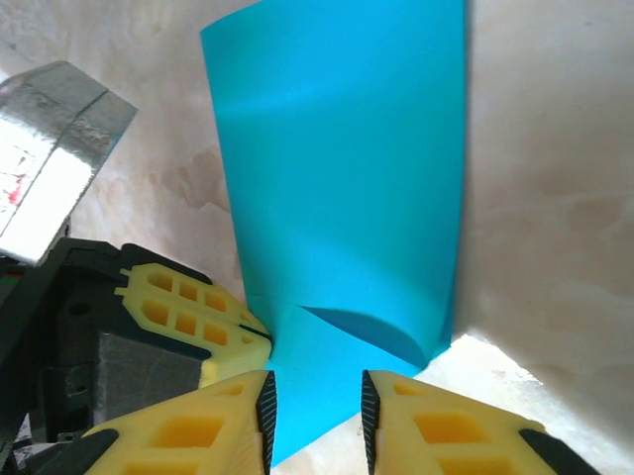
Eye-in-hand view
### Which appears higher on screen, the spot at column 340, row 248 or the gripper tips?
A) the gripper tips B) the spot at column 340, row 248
B)

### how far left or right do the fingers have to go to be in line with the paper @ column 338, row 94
Right 0.6 centimeters

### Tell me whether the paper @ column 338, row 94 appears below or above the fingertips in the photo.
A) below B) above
B)

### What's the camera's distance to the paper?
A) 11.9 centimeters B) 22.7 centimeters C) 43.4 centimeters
A)

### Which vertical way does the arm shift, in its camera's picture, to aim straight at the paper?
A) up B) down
A)

